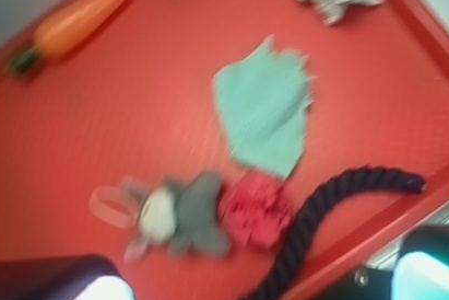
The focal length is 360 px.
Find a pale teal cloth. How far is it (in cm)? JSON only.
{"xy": [261, 91], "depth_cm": 25.9}
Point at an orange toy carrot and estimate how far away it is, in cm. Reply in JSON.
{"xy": [62, 31], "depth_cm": 29.1}
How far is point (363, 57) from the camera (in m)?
0.280
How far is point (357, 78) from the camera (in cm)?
27.8
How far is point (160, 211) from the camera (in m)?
0.236
